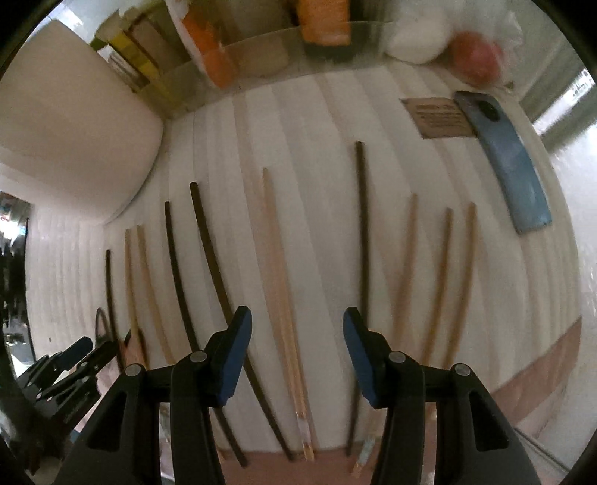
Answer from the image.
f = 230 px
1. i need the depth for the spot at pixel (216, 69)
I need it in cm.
About 17.7 cm.
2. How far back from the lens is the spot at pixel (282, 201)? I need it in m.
It's 0.196 m away.
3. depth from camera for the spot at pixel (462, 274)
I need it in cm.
Looks like 16.7 cm.
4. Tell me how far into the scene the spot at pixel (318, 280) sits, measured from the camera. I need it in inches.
The spot at pixel (318, 280) sits about 7.3 in away.
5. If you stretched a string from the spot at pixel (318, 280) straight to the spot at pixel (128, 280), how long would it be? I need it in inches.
Estimated: 8.2 in.
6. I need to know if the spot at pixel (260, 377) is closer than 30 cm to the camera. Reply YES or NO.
YES
